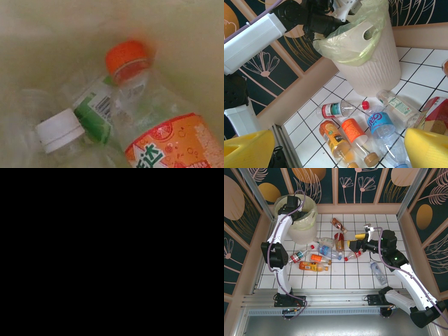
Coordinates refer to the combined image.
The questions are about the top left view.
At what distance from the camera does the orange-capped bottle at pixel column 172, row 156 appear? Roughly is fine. 8 inches
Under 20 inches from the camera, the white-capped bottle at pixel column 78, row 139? yes
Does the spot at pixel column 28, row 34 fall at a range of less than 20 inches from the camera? yes
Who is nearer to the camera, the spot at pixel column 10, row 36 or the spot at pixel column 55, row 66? the spot at pixel column 10, row 36
